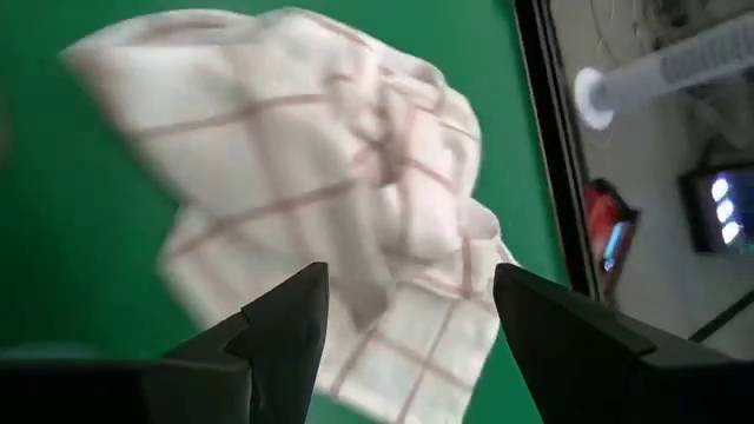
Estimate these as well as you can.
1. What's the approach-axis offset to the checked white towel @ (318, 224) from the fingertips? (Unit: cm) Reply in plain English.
Depth-wise, along the approach, the checked white towel @ (318, 224) lies in front of the fingers by 10.3 centimetres.
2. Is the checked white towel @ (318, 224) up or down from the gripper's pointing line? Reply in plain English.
For pointing at the checked white towel @ (318, 224), the required vertical shift in the gripper frame is down.
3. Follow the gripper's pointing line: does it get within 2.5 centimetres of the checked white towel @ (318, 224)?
No.
